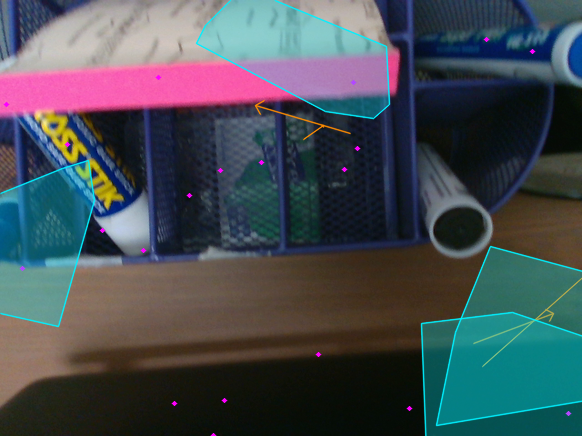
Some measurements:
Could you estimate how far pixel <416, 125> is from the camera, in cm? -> 26.8
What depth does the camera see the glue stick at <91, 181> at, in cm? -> 19.9
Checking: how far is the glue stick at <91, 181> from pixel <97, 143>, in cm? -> 1.5
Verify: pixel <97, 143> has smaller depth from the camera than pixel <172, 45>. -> no
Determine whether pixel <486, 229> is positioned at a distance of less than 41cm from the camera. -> yes
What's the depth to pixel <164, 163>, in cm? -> 22.1
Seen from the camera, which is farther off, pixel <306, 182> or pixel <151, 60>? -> pixel <306, 182>
